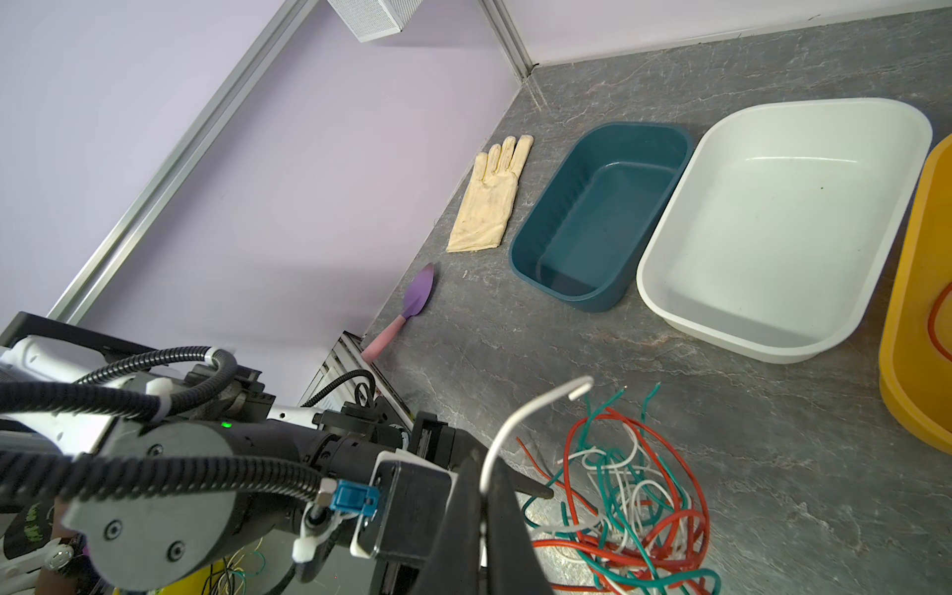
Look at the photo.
Which is closer: the white tub at pixel column 768, row 249, the blue tub at pixel column 583, row 236?
white tub
What is the depth value of the glove, in cm? Number only.
63.1
Check the length of the glove. In cm, please. Number only.
24.5
